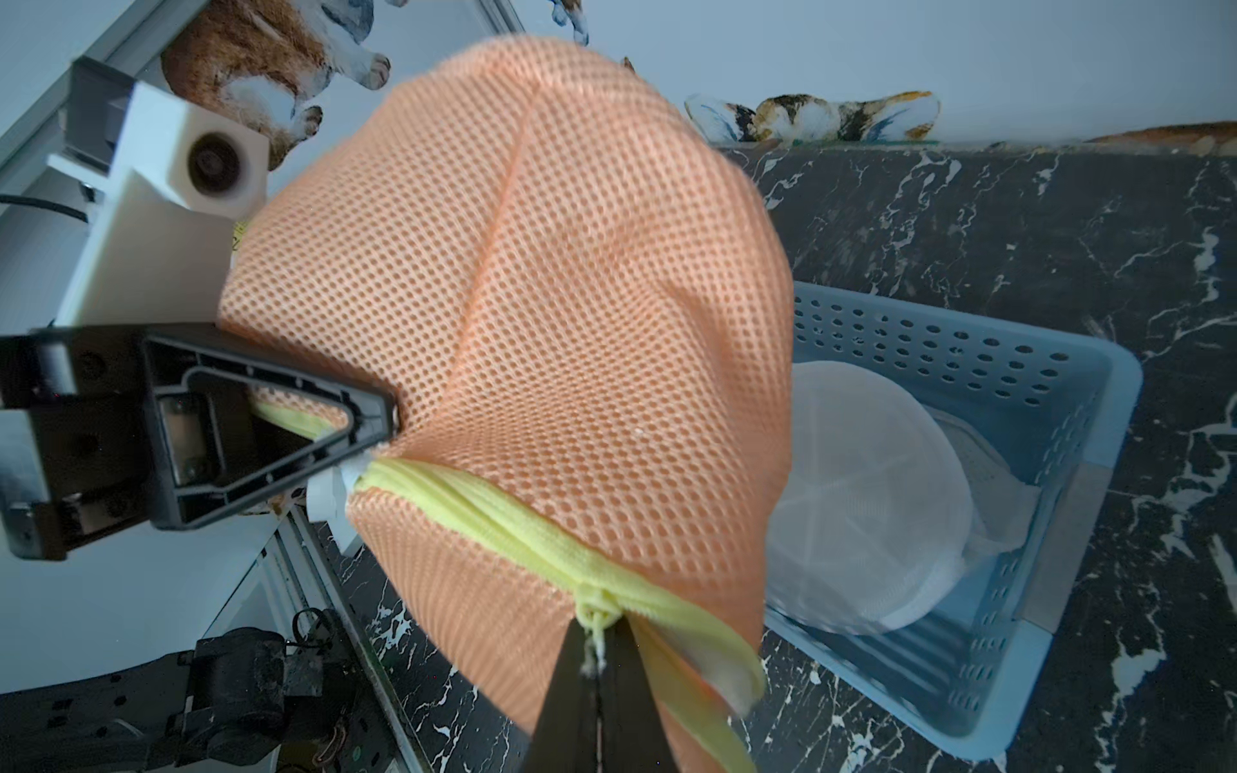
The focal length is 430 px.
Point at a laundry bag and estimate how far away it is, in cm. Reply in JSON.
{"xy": [570, 268], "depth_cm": 14.6}
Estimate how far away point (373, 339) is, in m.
0.13
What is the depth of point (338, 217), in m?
0.14
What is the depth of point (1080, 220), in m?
0.34
